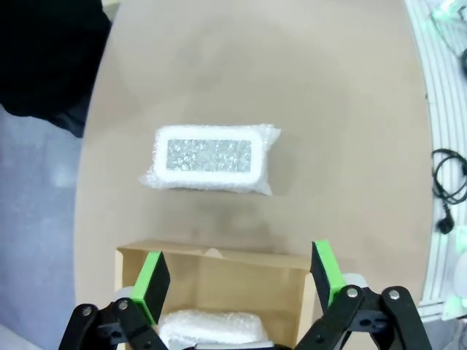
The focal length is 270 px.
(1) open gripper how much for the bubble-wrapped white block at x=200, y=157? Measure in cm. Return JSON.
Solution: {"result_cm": 8.1}
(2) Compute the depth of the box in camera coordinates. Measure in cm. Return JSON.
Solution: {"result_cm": 36.1}
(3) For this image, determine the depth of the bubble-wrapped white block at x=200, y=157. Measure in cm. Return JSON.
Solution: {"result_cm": 33.1}
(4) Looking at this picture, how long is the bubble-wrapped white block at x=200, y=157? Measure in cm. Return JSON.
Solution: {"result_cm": 14.6}
